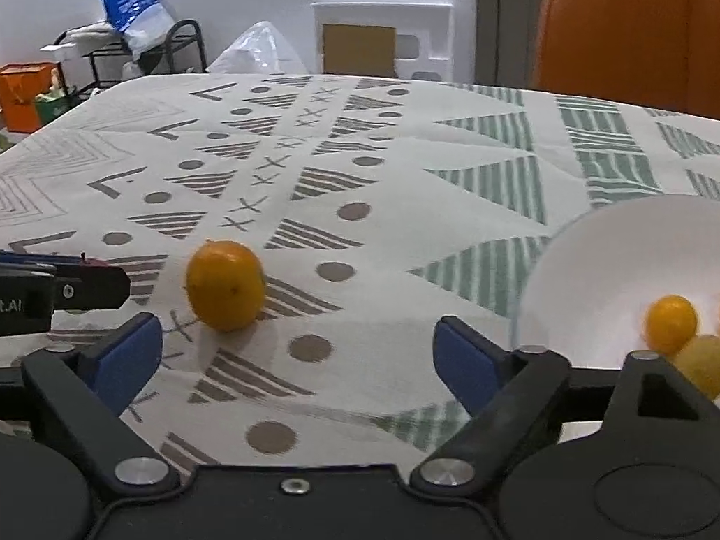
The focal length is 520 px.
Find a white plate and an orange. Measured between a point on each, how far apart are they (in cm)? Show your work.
White plate: pixel (593, 285), depth ≈ 19.4 cm
Orange: pixel (224, 272), depth ≈ 21.6 cm
Offset in the image plane ≈ 15.7 cm
Depth offset = 21.6 - 19.4 = 2.2 cm
Distance = √(offset in the image plane² + depth offset²) = √(15.7² + 2.2²) = 15.9 cm
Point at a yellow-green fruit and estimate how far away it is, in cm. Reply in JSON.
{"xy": [705, 358], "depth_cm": 14.5}
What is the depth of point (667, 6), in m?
0.527
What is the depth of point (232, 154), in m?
0.369
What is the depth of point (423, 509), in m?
0.050
